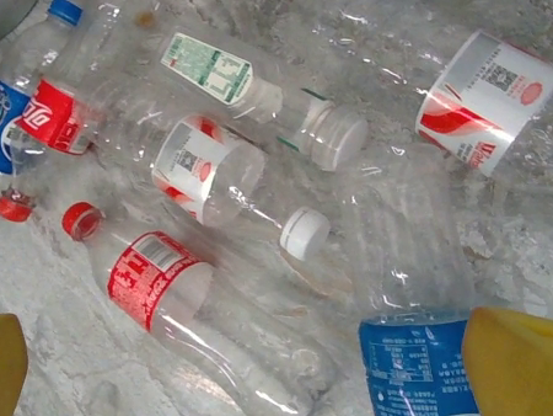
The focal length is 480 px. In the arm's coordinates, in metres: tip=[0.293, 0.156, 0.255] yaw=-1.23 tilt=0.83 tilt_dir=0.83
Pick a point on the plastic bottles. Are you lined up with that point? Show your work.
Plastic bottles: at (152, 282)
Spot straight below the gripper: (416, 296)
Gap right in the image: about -0.160 m
Gap up in the image: about 0.011 m
Image right, in the arm's axes = (cos(yaw), sin(yaw)) = (cos(-1.23), sin(-1.23)) = (0.334, -0.942)
Image up, in the arm's axes = (-sin(yaw), cos(yaw)) = (0.942, 0.334)
Move = gap right * image right + gap up * image up = -0.160 * (0.334, -0.942) + 0.011 * (0.942, 0.334) = (-0.043, 0.154) m
Goal = tip + move = (0.293, 0.156) + (-0.043, 0.154) = (0.250, 0.310) m
Distance to move = sqrt((-0.043)^2 + 0.154^2) = 0.160 m
Lined up (within 0.02 m)? 0.160 >= 0.02, so no
